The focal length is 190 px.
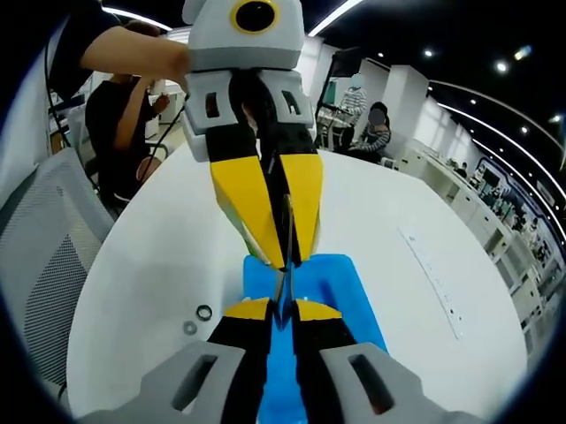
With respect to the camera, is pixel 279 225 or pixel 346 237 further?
pixel 346 237

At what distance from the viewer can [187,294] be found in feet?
0.584

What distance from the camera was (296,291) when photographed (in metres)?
0.215

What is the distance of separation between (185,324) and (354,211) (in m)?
0.376

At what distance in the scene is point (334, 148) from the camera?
213.5cm

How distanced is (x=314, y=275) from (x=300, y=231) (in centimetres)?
16.0

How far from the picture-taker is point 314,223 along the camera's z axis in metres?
0.078

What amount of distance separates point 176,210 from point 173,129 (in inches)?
135.09

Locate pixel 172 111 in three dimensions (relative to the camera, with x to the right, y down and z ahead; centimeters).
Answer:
(-220.2, -206.6, 280.4)

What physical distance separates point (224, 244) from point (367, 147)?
2033 millimetres

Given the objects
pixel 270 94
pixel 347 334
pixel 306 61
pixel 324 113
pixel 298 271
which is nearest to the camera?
pixel 347 334

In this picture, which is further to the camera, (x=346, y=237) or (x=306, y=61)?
(x=306, y=61)

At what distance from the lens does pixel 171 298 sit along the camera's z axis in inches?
6.60

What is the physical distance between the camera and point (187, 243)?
0.766ft

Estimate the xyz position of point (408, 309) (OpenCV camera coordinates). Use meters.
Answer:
(0.191, 0.145, 0.215)

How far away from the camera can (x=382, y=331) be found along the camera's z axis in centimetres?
18.5

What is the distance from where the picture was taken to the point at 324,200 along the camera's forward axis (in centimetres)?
40.4

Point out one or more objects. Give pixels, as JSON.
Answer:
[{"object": "thin tweezers", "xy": [285, 278]}]
